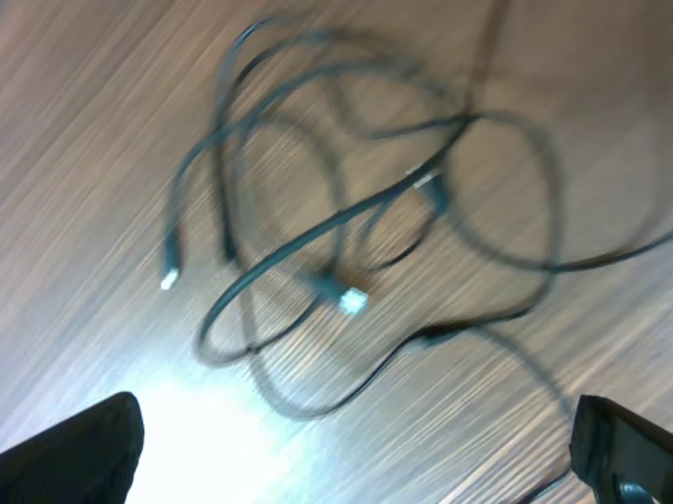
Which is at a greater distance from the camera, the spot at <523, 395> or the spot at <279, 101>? the spot at <279, 101>
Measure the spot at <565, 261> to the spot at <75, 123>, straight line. 37.8 centimeters
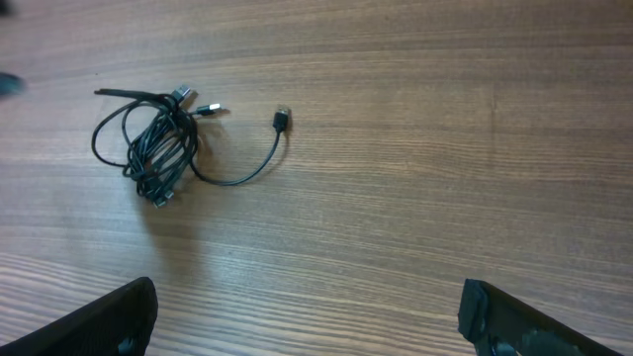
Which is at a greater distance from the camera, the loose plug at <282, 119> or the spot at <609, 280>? the loose plug at <282, 119>
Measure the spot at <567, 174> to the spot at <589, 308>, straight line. 10.7 centimeters
